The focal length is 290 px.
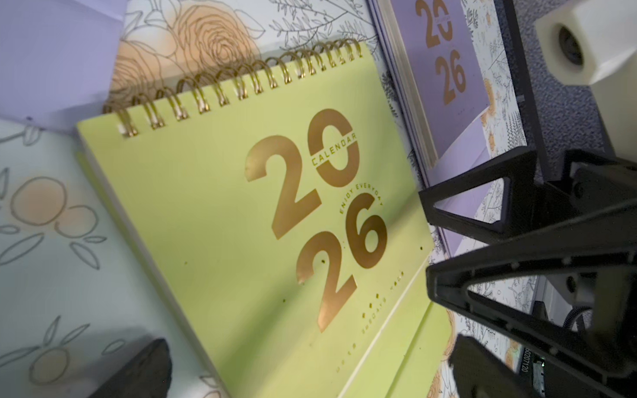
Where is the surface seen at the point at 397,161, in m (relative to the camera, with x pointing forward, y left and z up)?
(0.188, -0.050, 0.023)

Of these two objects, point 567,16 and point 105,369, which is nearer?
point 105,369

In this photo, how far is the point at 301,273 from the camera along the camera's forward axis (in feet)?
0.41

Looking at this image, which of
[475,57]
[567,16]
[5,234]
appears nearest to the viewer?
[5,234]

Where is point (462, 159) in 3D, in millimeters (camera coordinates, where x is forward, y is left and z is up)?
(299, -145, 38)

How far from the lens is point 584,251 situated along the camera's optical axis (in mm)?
103

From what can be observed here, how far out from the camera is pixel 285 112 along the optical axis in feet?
0.42

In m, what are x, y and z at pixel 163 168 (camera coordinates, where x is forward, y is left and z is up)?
(0.093, 0.050, 0.010)

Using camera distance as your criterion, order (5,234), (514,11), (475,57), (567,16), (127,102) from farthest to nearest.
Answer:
(514,11), (475,57), (567,16), (127,102), (5,234)

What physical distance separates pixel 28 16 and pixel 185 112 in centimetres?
4.6

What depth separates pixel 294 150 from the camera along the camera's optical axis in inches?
5.06

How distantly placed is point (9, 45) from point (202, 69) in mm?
55

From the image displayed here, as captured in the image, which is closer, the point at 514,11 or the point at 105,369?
the point at 105,369

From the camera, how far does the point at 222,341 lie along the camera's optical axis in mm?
102

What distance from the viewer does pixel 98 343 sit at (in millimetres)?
87

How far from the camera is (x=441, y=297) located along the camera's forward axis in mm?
135

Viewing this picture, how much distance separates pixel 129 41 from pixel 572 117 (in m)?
0.62

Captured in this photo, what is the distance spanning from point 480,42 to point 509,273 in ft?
1.18

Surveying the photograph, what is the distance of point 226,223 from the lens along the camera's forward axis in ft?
0.34

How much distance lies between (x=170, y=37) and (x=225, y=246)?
7.7 cm

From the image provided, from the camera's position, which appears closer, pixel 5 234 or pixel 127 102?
pixel 5 234

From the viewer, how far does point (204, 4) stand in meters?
0.12

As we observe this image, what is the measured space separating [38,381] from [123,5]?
0.11 m
